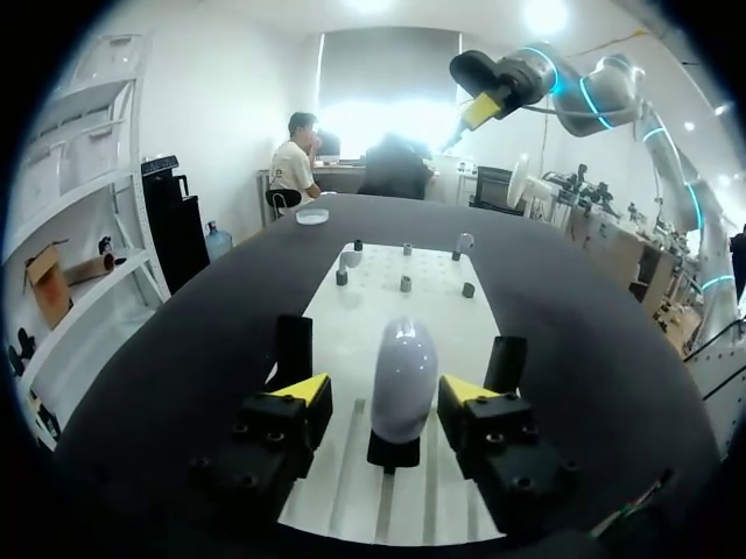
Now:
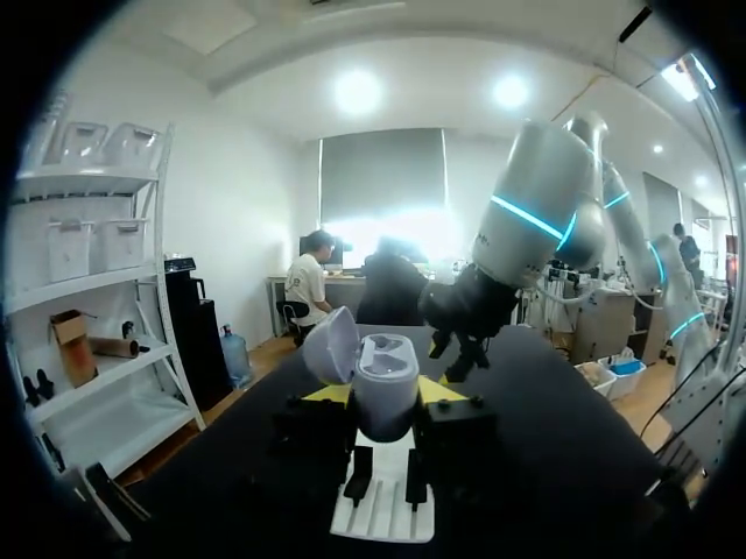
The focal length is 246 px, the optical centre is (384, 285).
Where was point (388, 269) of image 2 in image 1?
[391, 157]
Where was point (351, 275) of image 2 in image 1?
[349, 165]
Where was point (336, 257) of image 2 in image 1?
[332, 149]
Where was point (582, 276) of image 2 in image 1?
[594, 206]
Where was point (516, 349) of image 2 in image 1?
[553, 242]
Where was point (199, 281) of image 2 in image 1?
[182, 177]
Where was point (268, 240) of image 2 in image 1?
[259, 134]
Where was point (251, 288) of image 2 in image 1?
[239, 183]
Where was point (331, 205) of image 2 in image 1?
[330, 99]
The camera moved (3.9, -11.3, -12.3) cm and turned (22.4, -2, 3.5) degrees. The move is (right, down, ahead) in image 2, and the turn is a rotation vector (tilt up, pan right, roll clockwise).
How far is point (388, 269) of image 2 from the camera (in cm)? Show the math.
Match in image 1: (391, 157)
Lens distortion: too large to triangulate
Depth ≈ 193.5 cm
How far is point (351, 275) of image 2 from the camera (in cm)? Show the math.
Match in image 1: (349, 165)
Lens distortion: too large to triangulate
Depth ≈ 244.9 cm
